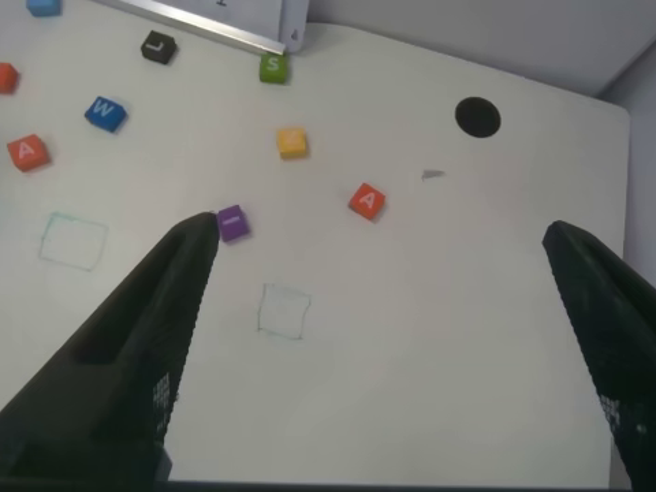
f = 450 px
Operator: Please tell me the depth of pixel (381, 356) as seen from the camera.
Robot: It's about 17.8 in away.
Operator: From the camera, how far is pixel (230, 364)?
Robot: The camera is 17.3 in from pixel (230, 364).
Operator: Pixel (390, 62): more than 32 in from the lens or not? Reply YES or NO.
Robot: NO
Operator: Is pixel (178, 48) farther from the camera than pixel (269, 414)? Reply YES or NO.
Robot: YES
